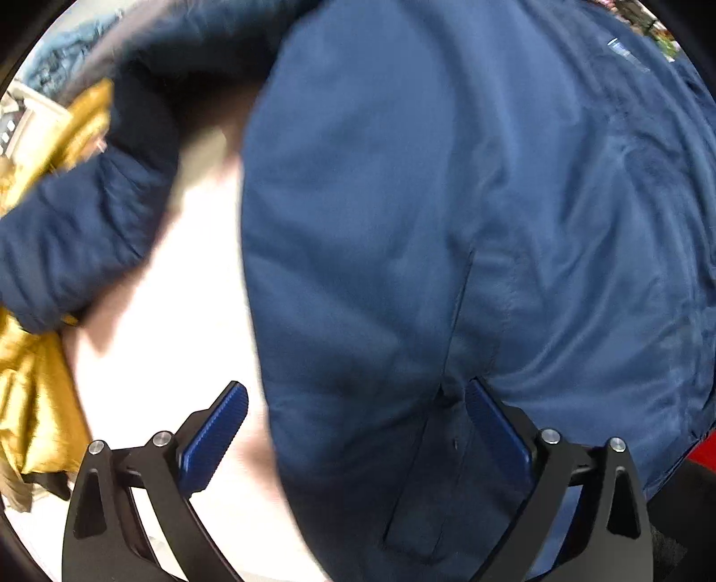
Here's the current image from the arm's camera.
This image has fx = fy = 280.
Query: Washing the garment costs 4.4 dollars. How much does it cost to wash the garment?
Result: Washing the garment costs 4.4 dollars.
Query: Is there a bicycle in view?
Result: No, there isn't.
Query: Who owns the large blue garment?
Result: I can't tell from the photo who owns it.
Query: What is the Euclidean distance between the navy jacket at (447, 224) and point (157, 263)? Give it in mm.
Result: Approx. 198 mm.
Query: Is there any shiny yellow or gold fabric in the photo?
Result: Yes, on the left side.
